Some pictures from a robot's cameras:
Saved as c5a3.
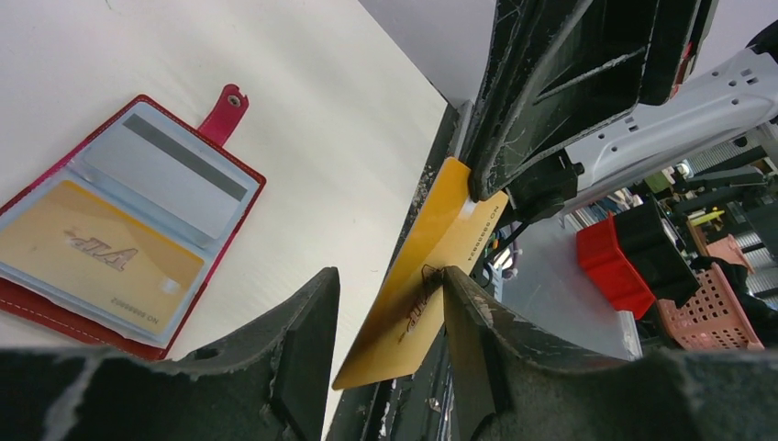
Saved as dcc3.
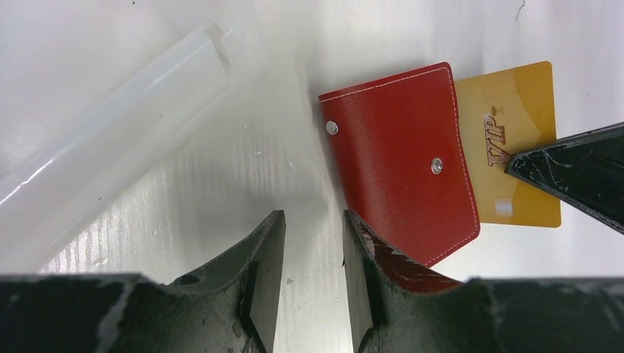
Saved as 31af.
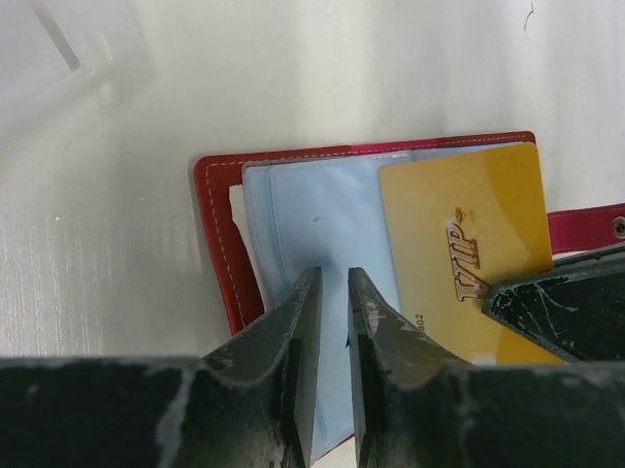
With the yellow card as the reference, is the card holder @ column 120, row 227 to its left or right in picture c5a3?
left

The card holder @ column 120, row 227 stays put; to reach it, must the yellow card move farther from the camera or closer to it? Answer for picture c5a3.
farther

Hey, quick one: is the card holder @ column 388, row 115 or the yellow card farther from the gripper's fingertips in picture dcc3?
the yellow card

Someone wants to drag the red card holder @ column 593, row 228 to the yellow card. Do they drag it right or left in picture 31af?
left

